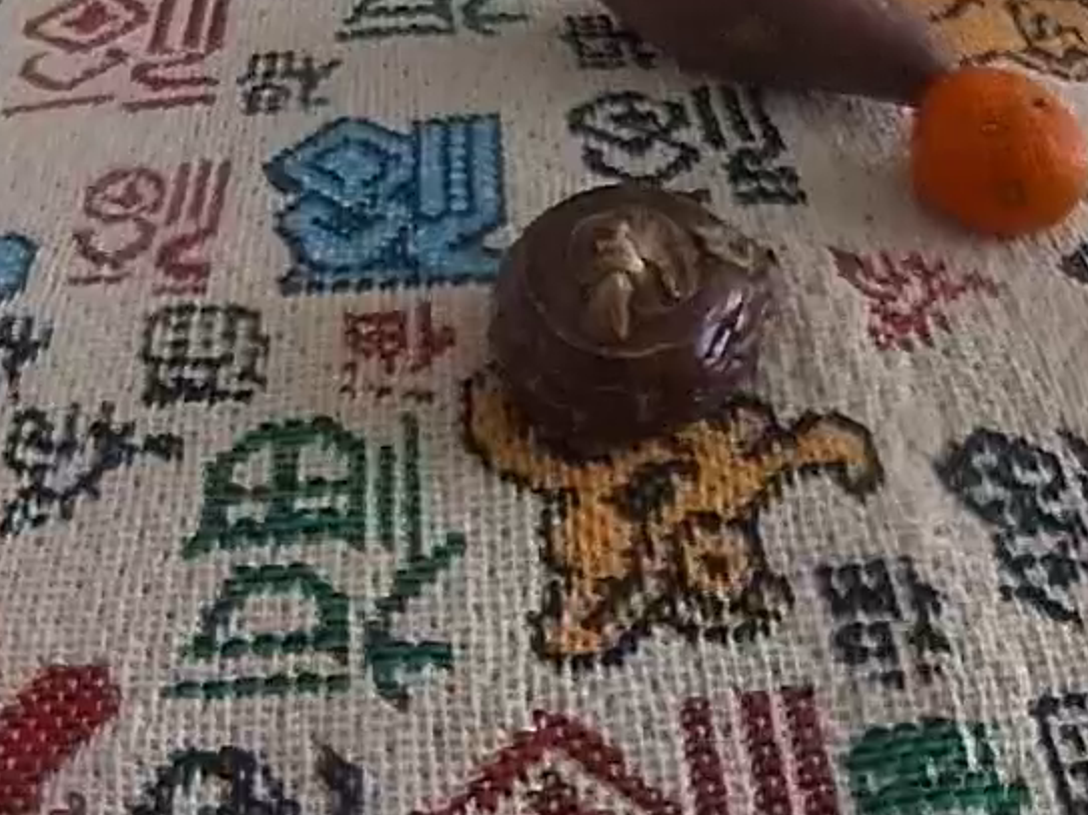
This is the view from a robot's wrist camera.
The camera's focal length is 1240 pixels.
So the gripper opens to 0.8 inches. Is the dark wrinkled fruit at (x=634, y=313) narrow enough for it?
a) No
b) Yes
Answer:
a
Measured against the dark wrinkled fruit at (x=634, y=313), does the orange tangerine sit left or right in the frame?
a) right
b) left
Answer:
a
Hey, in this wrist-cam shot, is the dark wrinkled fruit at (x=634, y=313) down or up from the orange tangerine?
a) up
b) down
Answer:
b
